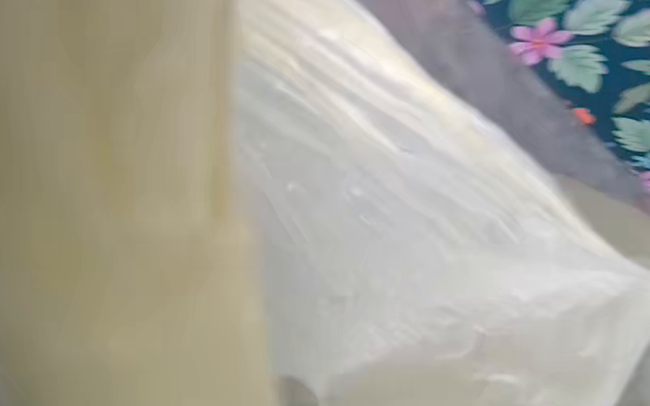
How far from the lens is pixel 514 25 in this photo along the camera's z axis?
54.4 centimetres

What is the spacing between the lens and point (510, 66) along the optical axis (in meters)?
0.51

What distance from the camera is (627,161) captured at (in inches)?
27.39

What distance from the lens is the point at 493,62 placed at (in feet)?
1.61

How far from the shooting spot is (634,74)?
1.876 feet

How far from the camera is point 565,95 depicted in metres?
0.62

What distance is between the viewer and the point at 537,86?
544 millimetres
